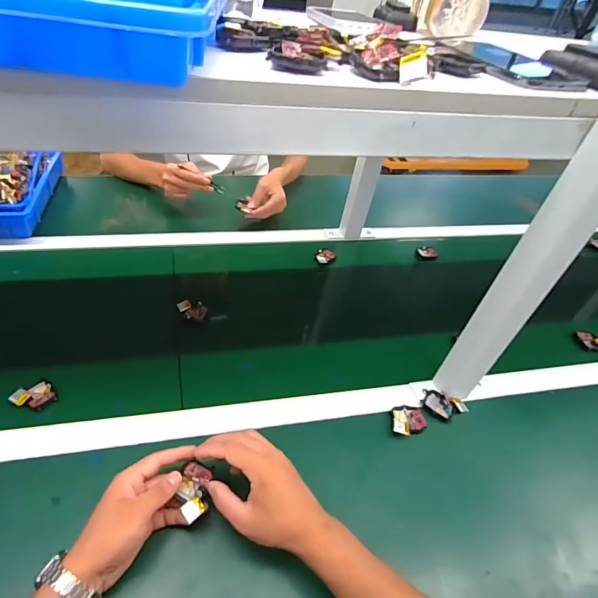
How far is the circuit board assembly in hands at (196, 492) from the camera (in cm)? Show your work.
Endpoints: (197, 461), (188, 525)
True size: about 6.9 cm
Size in the image = sqrt((197 - 188)^2 + (525 - 461)^2) = 65 px
Focal length: about 390 px
Distance from the camera = focal length * true size / size in the image = 390 * 6.9 / 65 = 41.4 cm
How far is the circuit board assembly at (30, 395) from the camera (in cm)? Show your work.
Endpoints: (8, 402), (53, 386)
True size: about 6.5 cm
Size in the image = sqrt((53 - 8)^2 + (402 - 386)^2) = 48 px
Distance from the camera = focal length * true size / size in the image = 390 * 6.5 / 48 = 52.8 cm
